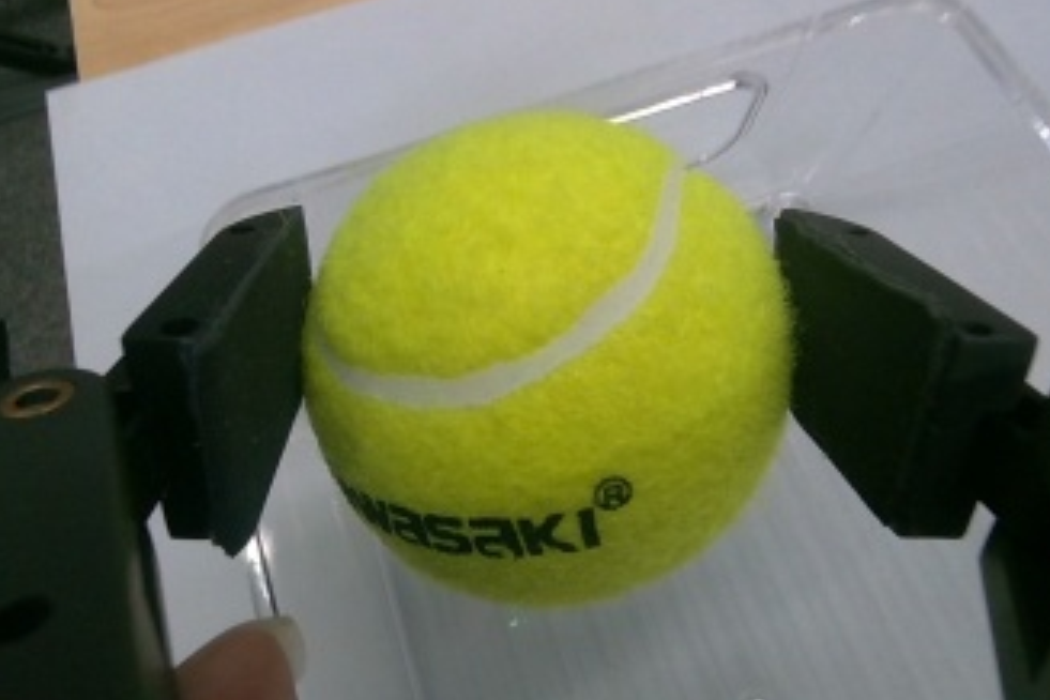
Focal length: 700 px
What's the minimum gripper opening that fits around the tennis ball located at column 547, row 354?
5.5 centimetres
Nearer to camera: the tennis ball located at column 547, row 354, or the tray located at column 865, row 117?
the tennis ball
